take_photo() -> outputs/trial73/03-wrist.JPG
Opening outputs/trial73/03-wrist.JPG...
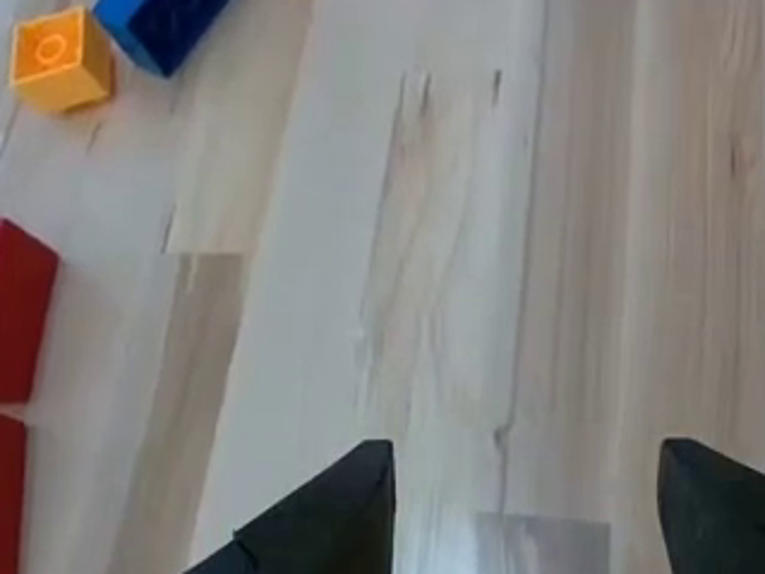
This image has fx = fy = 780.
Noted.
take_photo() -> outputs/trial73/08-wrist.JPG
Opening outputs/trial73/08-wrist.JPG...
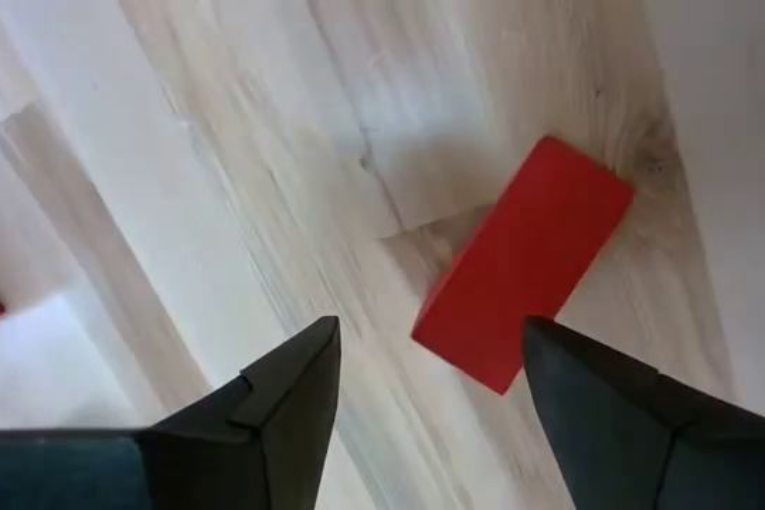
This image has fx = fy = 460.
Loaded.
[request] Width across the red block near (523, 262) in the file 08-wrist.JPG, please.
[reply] Approximately 0.029 metres
